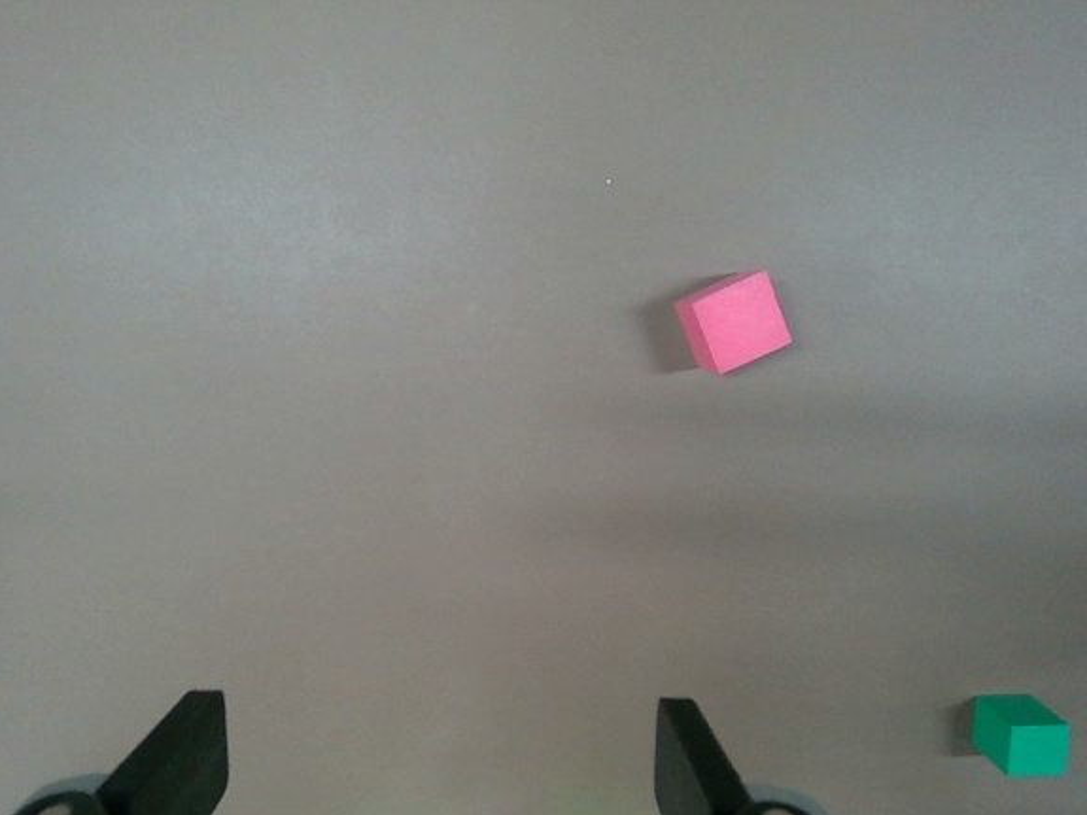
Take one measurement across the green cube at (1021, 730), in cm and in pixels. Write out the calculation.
True size ≈ 7.1 cm
Edges: (1021, 694), (1021, 776)
Apparent size = 776 − 694 = 82 px
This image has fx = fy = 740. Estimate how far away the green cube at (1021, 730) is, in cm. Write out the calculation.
Distance from the camera = focal length × true size ÷ apparent size = 740 × 7.1 ÷ 82 = 64.1 cm
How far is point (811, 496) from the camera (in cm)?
63.7
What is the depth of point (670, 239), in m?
0.595
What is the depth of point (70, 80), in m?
0.580
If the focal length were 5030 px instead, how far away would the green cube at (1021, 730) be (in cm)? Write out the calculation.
Distance from the camera = focal length × true size ÷ apparent size = 5030 × 7.1 ÷ 82 = 435.5 cm
